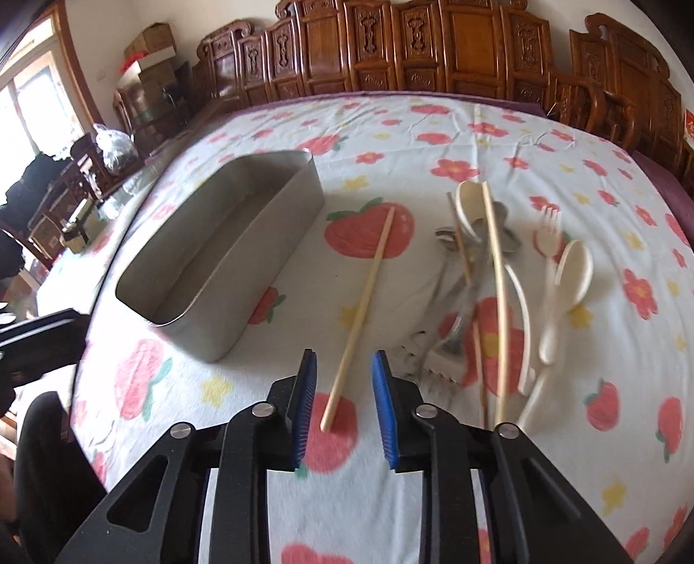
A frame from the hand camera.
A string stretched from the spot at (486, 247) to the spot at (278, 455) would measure 177mm.
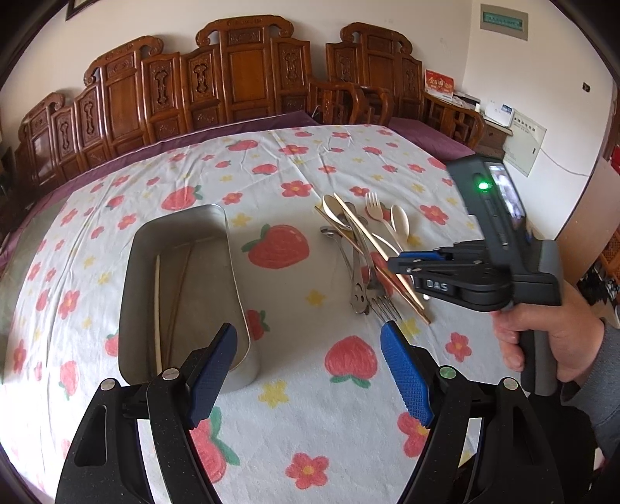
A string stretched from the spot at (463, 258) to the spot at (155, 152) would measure 1180mm.
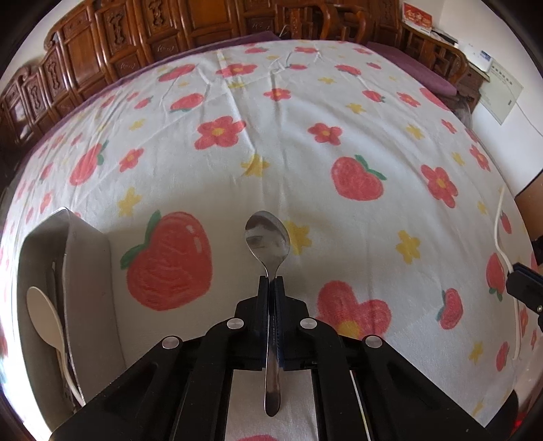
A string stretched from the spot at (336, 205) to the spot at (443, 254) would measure 109mm.
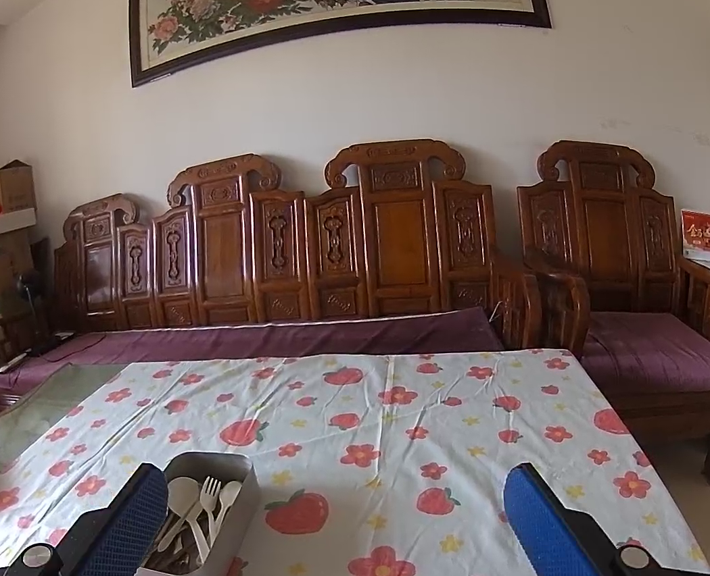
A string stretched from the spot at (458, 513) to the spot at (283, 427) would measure 331mm.
